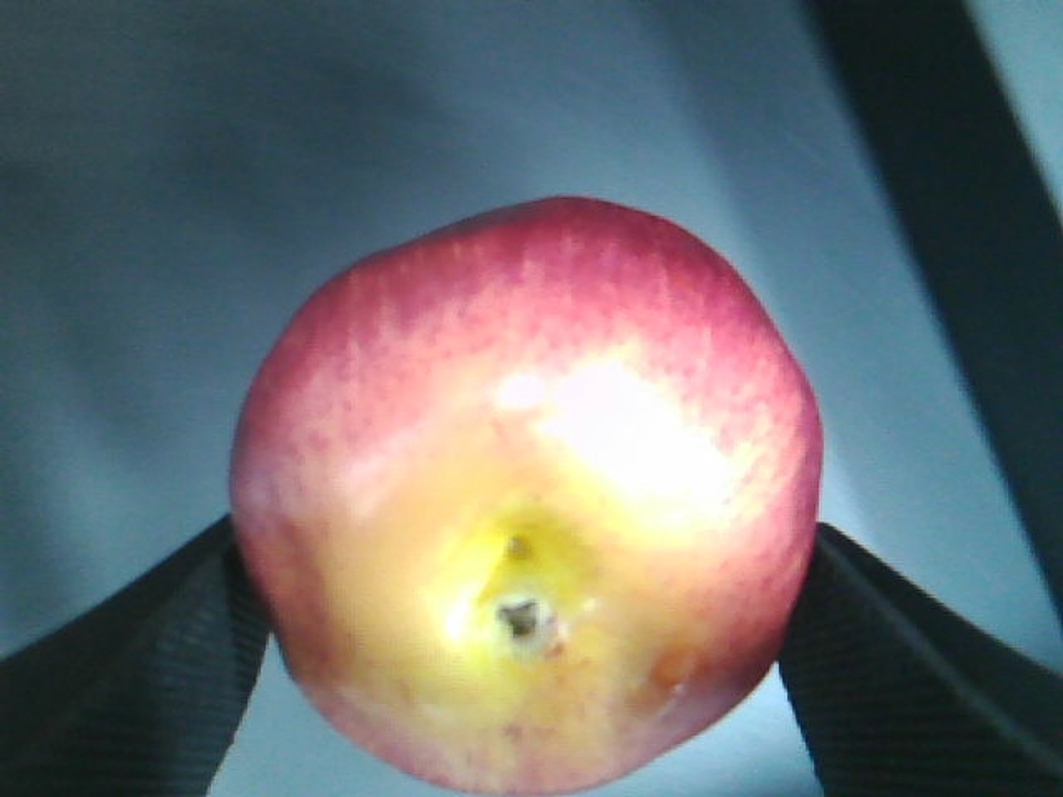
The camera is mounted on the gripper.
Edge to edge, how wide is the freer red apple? In reality, the freer red apple is 2.7 inches wide.
